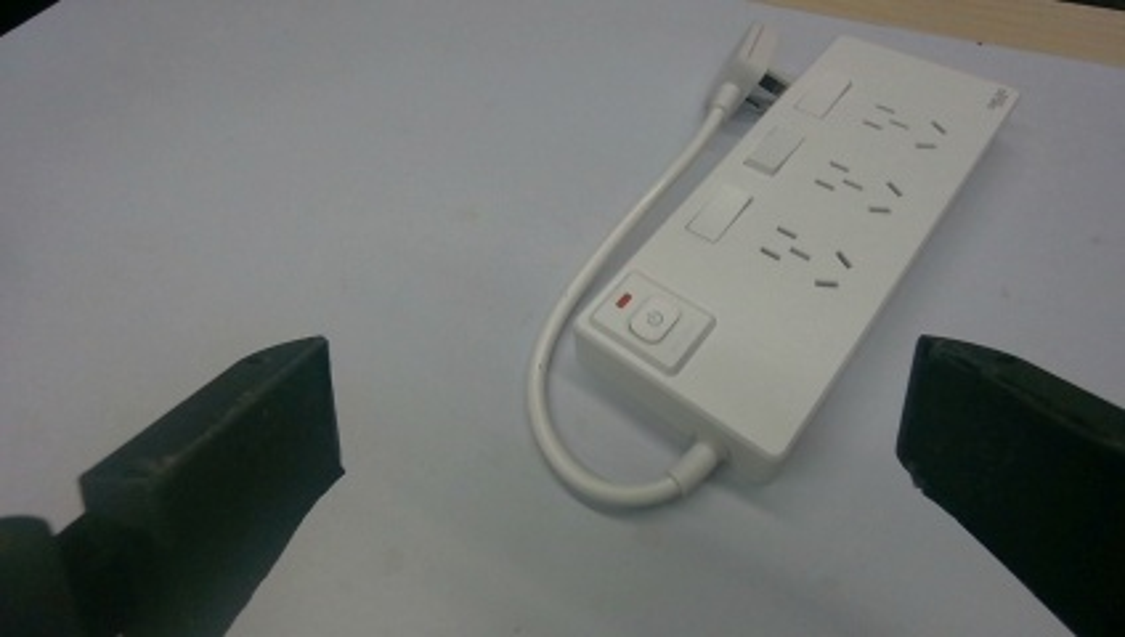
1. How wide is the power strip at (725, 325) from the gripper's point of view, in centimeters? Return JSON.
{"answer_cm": 8.3}
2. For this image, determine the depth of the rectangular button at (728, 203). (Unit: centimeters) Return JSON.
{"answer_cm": 23.5}
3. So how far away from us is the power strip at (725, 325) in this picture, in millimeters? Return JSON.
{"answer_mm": 206}
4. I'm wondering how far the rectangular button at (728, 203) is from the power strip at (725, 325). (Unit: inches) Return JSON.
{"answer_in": 2.3}
